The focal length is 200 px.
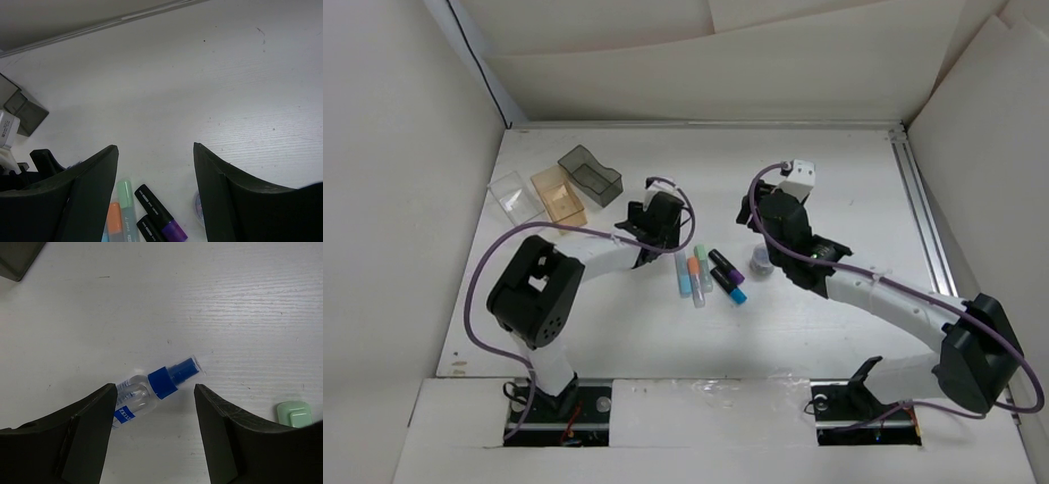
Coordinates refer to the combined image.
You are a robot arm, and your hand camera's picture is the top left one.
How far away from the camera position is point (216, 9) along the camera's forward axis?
43.3 cm

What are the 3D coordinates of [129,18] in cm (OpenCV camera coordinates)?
(-8.4, -26.6, 50.6)

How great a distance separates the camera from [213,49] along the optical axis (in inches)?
15.62

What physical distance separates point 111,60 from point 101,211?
0.411 metres

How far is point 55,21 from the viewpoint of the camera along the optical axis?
21.91 inches

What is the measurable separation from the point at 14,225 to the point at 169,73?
0.377 metres

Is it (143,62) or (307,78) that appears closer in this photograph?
(307,78)

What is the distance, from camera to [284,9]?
0.386 meters

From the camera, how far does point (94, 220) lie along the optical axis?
98mm

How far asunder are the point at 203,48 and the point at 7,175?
381 millimetres

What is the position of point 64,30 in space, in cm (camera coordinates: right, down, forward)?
(-29.1, -27.2, 58.7)

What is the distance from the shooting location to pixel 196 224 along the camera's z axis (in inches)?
11.43

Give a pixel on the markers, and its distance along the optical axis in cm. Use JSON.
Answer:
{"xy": [151, 204], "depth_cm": 30.4}

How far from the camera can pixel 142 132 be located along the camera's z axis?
37.0cm

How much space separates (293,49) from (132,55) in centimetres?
31.8

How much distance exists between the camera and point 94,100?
430mm

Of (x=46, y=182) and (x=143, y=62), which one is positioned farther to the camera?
(x=143, y=62)
